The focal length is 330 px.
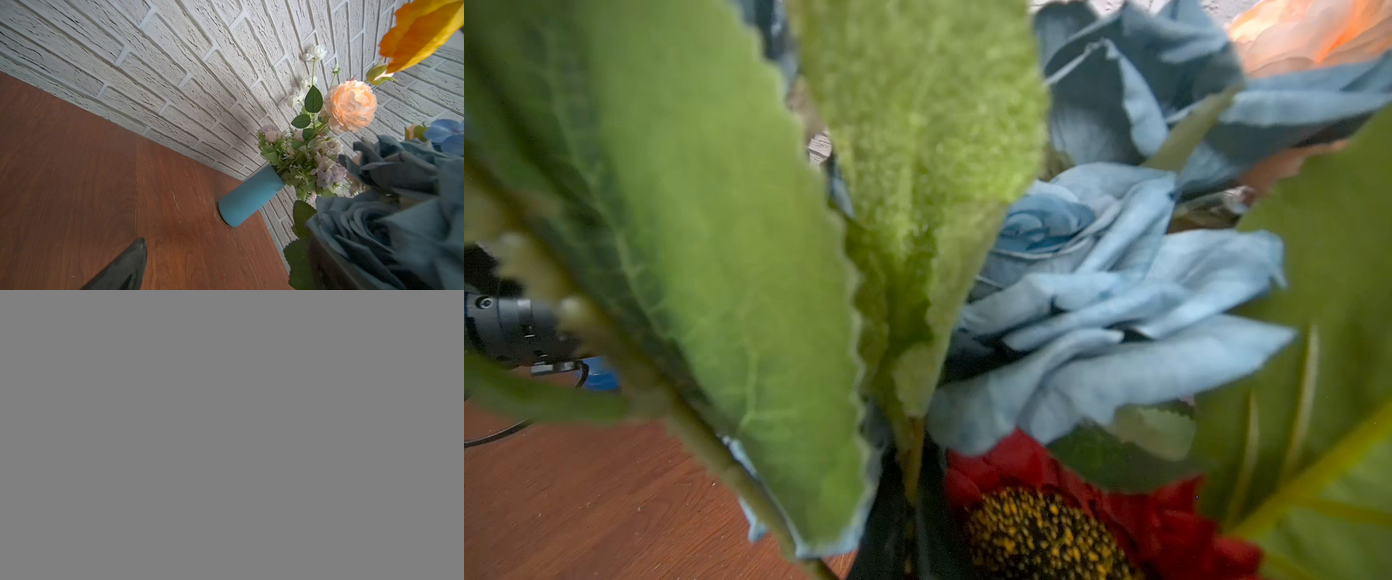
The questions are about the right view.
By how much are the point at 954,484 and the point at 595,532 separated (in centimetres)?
40.3

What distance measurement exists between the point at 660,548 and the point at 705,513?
1.49 inches

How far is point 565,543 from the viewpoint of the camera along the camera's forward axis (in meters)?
0.286

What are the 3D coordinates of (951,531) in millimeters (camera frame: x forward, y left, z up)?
(64, -8, -46)

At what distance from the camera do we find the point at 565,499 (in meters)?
0.310

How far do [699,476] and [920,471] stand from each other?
0.375 metres

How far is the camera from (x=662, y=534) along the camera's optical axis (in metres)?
0.300

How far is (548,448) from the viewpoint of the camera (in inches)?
13.46

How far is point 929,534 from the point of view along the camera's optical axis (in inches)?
2.54

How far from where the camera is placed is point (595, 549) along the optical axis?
28.6 centimetres

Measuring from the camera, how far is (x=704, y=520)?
0.313 metres

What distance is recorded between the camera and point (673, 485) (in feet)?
1.090

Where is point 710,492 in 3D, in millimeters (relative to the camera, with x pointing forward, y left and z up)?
(332, 202, -200)

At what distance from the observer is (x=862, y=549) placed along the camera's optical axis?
6.1cm

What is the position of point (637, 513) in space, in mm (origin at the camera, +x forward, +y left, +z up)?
(310, 259, -207)
